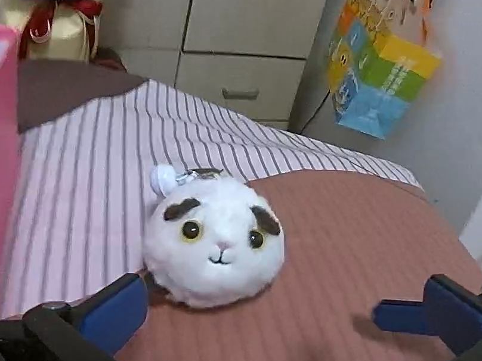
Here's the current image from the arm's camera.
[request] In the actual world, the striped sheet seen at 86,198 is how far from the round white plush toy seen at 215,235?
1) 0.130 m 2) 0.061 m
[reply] 1)
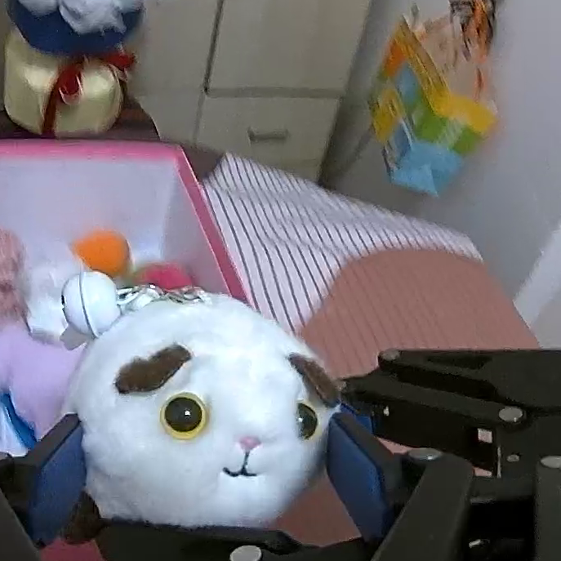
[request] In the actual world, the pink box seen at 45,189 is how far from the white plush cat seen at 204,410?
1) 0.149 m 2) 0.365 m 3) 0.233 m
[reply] 2)
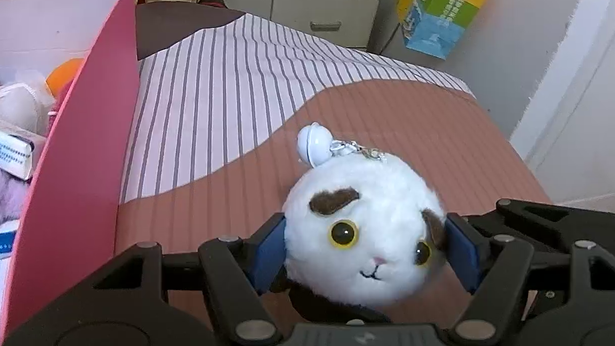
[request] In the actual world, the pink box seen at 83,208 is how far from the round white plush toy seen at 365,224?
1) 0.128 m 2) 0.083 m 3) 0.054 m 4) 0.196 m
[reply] 1)
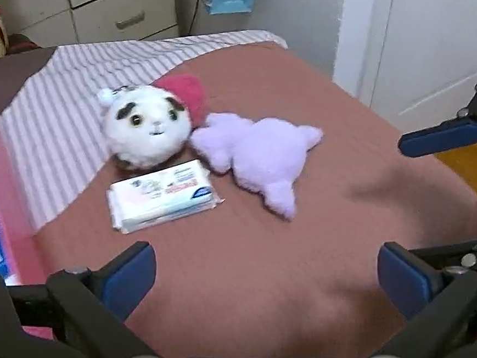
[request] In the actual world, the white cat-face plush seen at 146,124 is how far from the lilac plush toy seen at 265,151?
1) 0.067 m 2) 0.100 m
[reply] 2)
